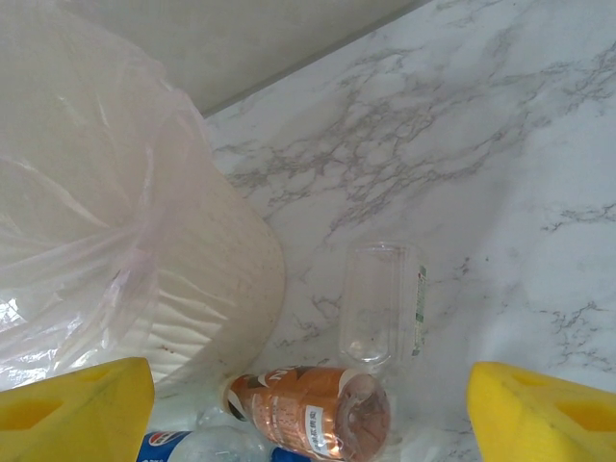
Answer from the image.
Q: Is the thin liner near (x=88, y=144) less than 0.23 metres away from the gripper tips or not?
A. No
B. Yes
A: B.
Q: Suppose you drive the end effector forward by 0.04 metres. Would you still come up short of the copper-brown bottle near (x=308, y=405)?
A. No
B. Yes
A: B.
Q: Report the horizontal and vertical correction that brings the gripper in line with the copper-brown bottle near (x=308, y=405).
A. 0.001 metres to the left; 0.119 metres up
B. 0.001 metres to the left; 0.119 metres down
A: B.
